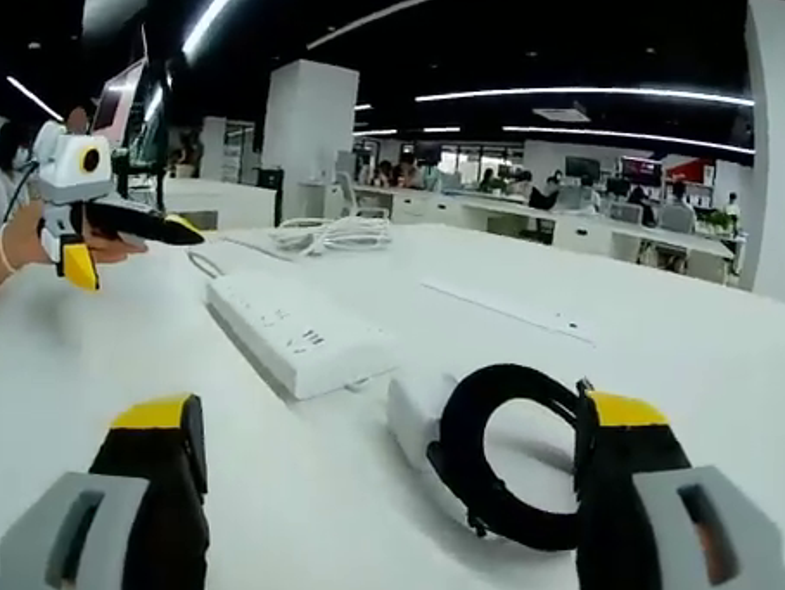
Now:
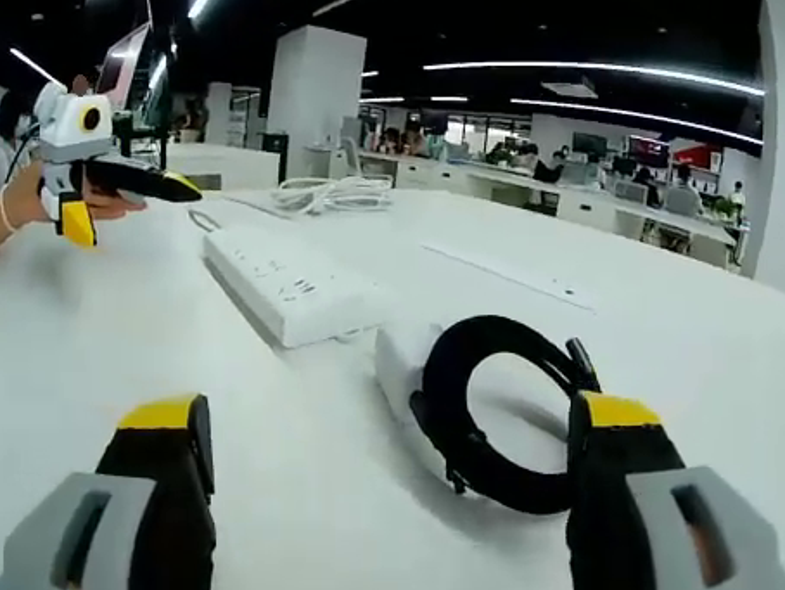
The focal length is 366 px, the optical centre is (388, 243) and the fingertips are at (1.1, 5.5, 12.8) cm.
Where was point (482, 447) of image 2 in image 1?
[502, 494]
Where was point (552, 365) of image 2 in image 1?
[561, 405]
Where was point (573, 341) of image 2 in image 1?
[582, 381]
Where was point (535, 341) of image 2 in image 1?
[546, 385]
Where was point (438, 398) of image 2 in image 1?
[455, 448]
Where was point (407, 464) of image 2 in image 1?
[425, 511]
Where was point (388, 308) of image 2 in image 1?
[395, 354]
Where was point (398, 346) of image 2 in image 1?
[412, 397]
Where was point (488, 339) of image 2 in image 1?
[502, 387]
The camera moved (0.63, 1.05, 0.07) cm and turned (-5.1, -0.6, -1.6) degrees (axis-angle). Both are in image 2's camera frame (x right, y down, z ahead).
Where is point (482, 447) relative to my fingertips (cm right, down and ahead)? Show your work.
In image 1: (502, 494)
Lens distortion: too large to triangulate
Estimated depth ≈ 11.2 cm
Right of the camera ≈ 3.3 cm
Down from the camera ≈ 7.2 cm
Offset = (right, down, depth) - fingertips = (3.3, 7.2, 11.2) - (1.1, 5.5, 12.8) = (2.2, 1.7, -1.6) cm
Is that point where the fingertips would close? maybe
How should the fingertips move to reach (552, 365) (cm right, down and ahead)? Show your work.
In image 1: (561, 405)
Lens distortion: too large to triangulate
Estimated depth ≈ 16.4 cm
Right of the camera ≈ 8.3 cm
Down from the camera ≈ 6.2 cm
Offset = (right, down, depth) - fingertips = (8.3, 6.2, 16.4) - (1.1, 5.5, 12.8) = (7.2, 0.7, 3.6) cm
Is that point where the fingertips would close? no
